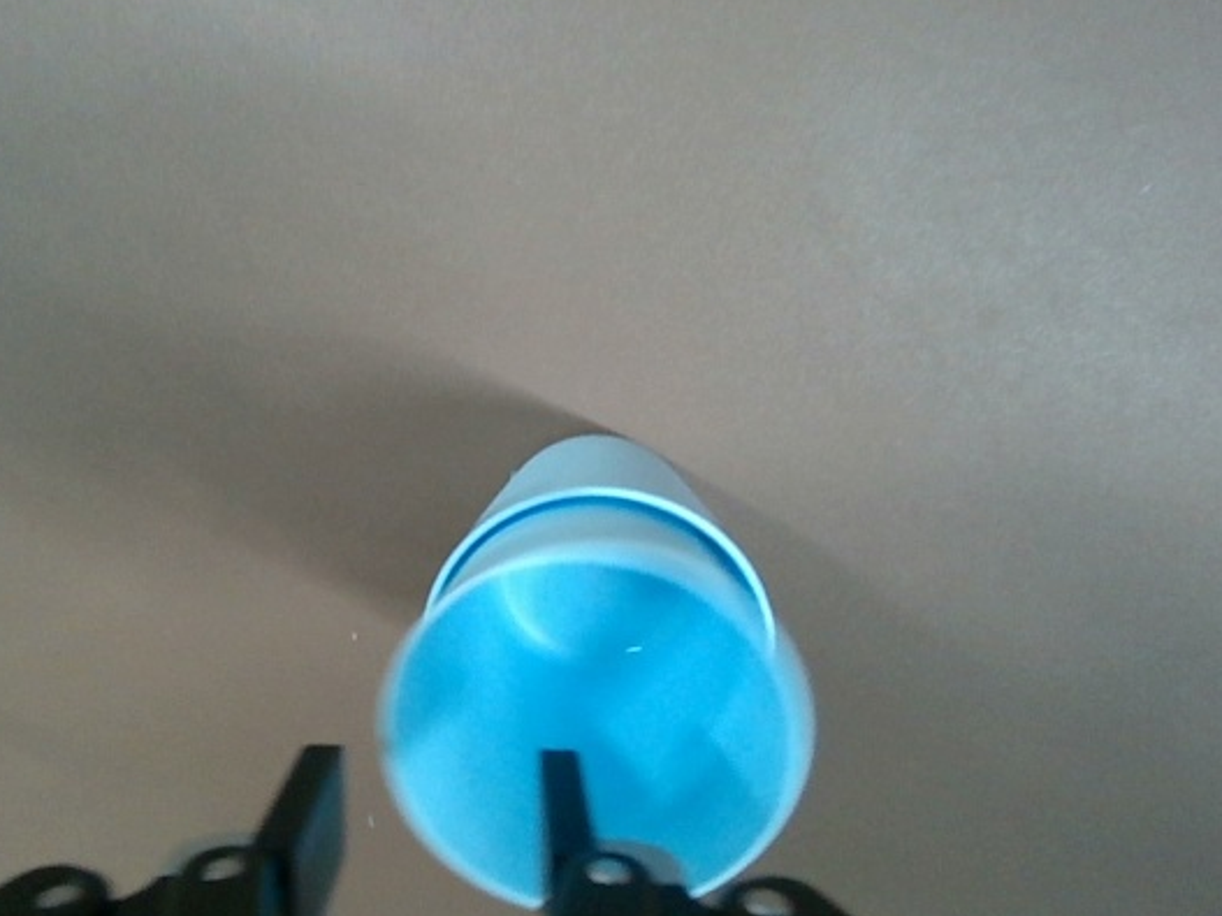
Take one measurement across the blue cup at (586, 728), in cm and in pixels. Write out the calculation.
Real size ≈ 9.2 cm
Opposite edges: (467, 880), (732, 543)
Size in the image = sqrt((732 - 467)^2 + (880 - 543)^2) = 429 px
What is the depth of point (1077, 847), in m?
0.283
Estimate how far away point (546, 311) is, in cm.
25.2
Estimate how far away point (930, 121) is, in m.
0.225
